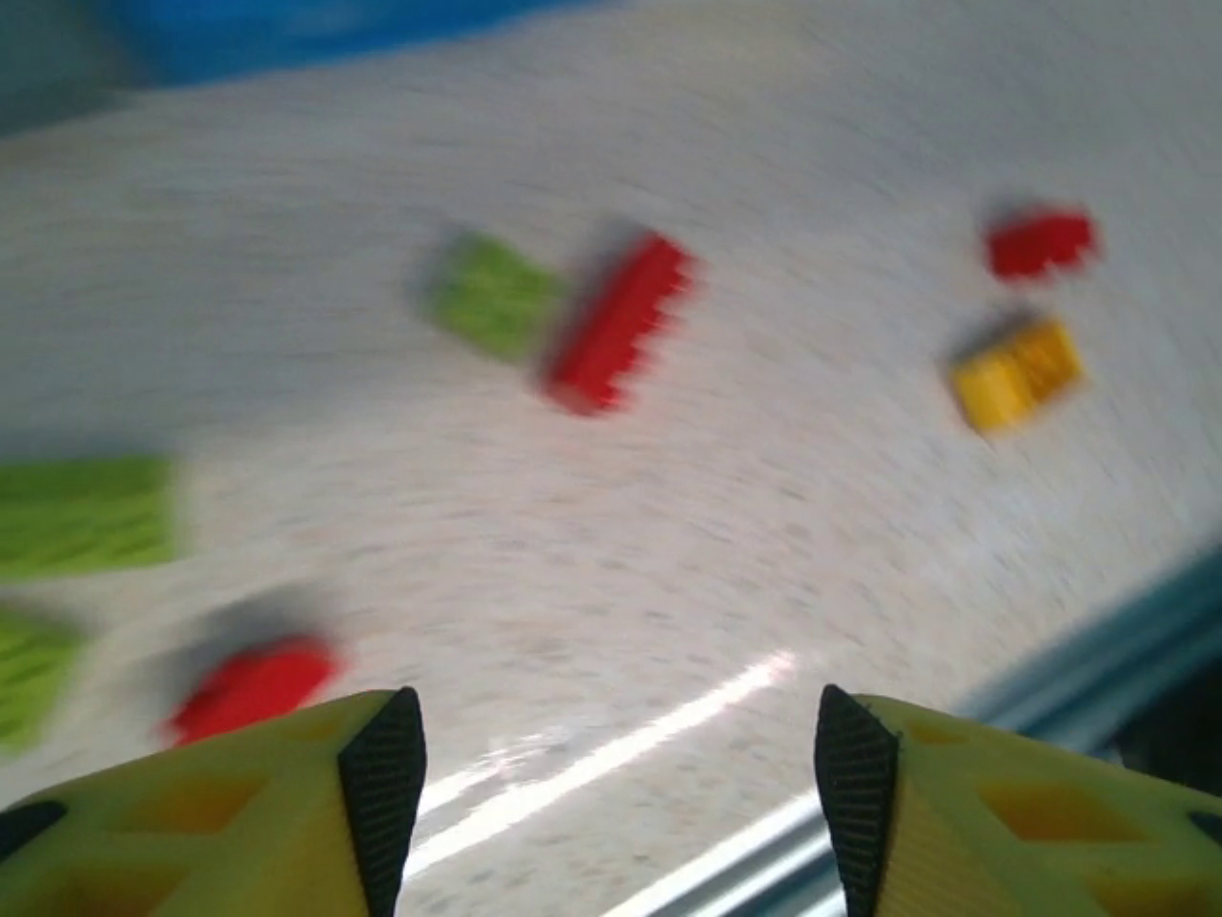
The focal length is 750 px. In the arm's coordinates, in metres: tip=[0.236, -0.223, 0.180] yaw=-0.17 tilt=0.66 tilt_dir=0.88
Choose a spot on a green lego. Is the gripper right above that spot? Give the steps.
Green lego: pixel (491, 293)
Going straight down, the gripper lands at: (443, 599)
Offset right in the image ≈ 0.009 m
Offset up in the image ≈ 0.100 m
Image right, in the arm's axes = (cos(yaw), sin(yaw)) = (cos(-0.17), sin(-0.17)) = (0.986, -0.169)
Image up, in the arm's axes = (-sin(yaw), cos(yaw)) = (0.169, 0.986)
Move = offset right × image right + offset up × image up = 0.009 × (0.986, -0.169) + 0.100 × (0.169, 0.986) = (0.026, 0.097) m
New position = tip + move = (0.236, -0.223) + (0.026, 0.097) = (0.262, -0.126) m
Distance to move = √(0.026² + 0.097²) = 0.100 m
Lined up (within 0.02 m)? 0.100 ≥ 0.02, so no
